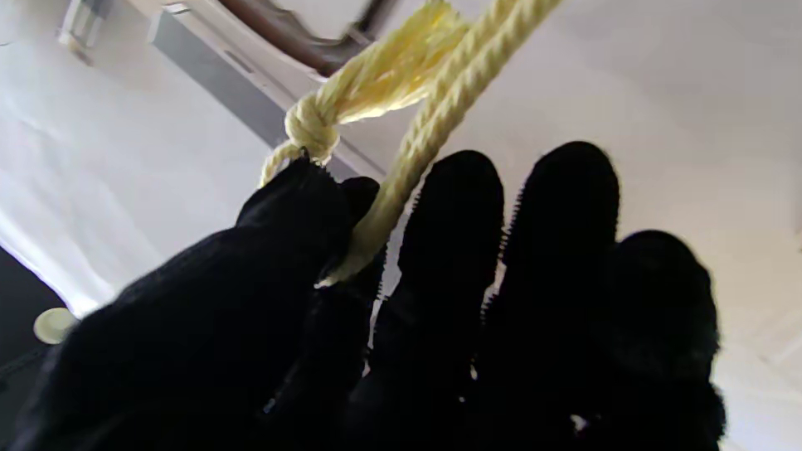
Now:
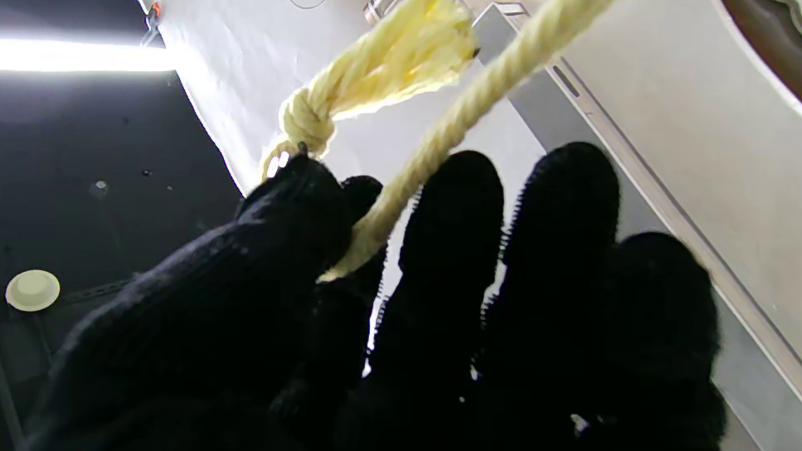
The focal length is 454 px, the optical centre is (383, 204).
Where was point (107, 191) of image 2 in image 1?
out of view
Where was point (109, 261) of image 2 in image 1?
out of view
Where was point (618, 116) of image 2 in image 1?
[292, 74]
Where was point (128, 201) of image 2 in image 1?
out of view
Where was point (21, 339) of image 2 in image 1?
out of view
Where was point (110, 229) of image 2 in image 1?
out of view
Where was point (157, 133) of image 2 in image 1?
out of view
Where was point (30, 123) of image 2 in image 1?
out of view
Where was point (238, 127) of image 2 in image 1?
out of view
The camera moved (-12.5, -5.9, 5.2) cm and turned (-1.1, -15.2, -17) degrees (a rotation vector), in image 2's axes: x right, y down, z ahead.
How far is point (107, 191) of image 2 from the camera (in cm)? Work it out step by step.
In image 1: out of view, so can't triangulate
Estimated depth: about 162.5 cm
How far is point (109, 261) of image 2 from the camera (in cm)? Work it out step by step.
In image 1: out of view, so can't triangulate
Estimated depth: about 152.6 cm
